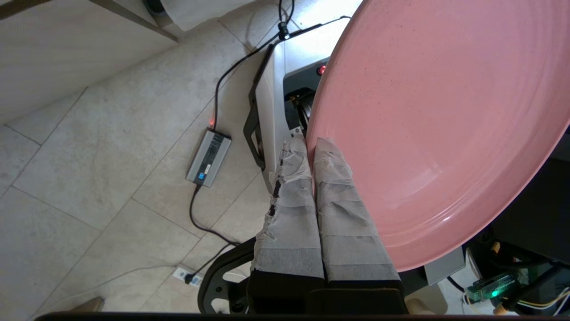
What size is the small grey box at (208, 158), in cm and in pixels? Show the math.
Real span ≈ 21.7 cm
Endpoints: (197, 184), (220, 133)
Span in the image = √((220 - 197)² + (184 - 133)²) = 56 px
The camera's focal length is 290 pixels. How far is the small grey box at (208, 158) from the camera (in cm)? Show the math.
Depth = focal length · real span / span in the image = 290 · 21.7 / 56 = 112.4 cm
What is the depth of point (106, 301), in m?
1.218
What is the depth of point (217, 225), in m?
1.240
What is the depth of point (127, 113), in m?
1.005
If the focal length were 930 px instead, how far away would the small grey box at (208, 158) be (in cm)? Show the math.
Depth = focal length · real span / span in the image = 930 · 21.7 / 56 = 360.4 cm
